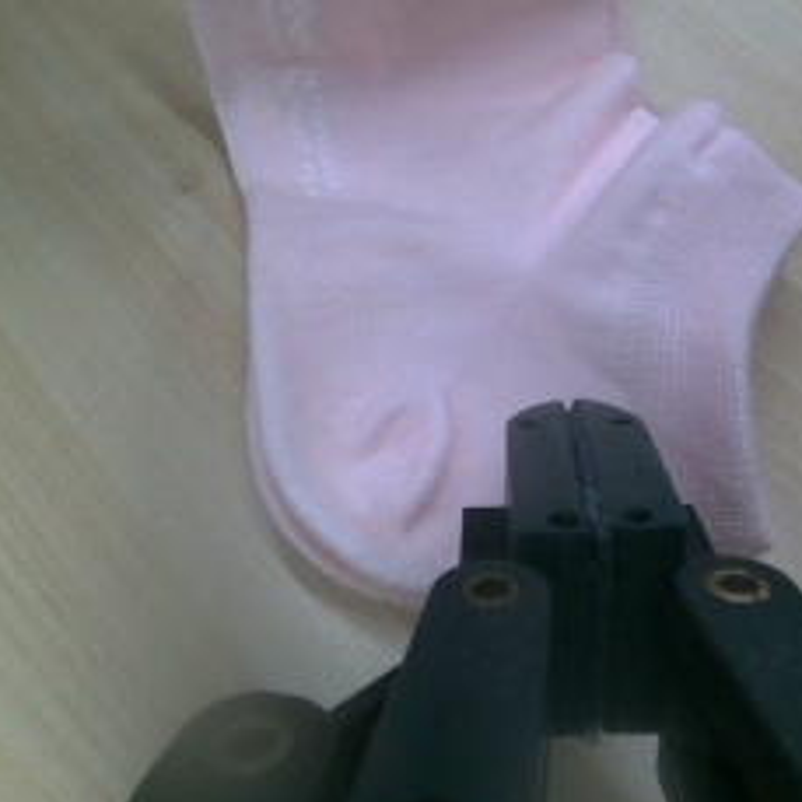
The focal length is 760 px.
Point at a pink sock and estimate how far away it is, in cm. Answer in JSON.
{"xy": [516, 243], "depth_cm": 13.3}
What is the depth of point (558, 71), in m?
0.17
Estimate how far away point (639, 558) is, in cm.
7.5
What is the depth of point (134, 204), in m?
0.14
